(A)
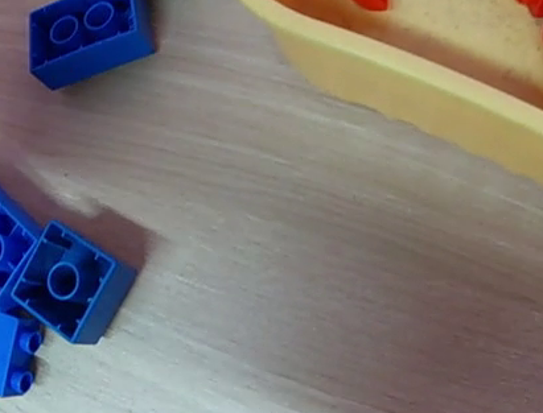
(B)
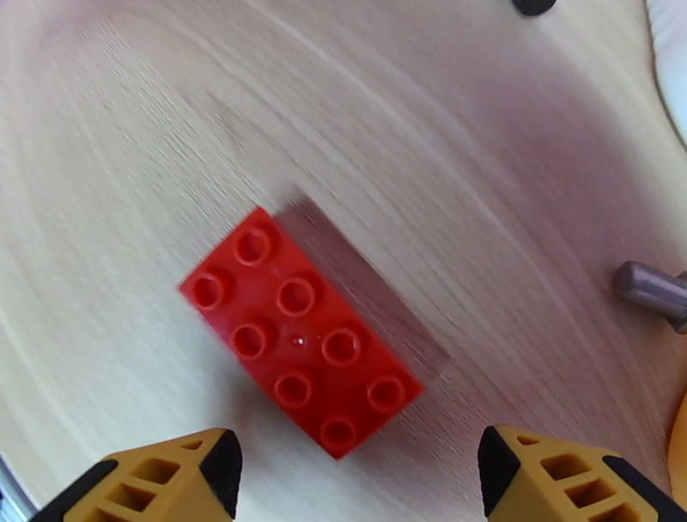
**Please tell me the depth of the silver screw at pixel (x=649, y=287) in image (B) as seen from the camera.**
96 mm

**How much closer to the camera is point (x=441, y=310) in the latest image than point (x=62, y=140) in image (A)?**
108 mm

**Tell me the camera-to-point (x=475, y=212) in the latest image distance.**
108 mm

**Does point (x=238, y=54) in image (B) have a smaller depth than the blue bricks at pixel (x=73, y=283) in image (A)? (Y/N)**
Y

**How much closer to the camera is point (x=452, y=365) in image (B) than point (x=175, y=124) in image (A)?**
101 mm

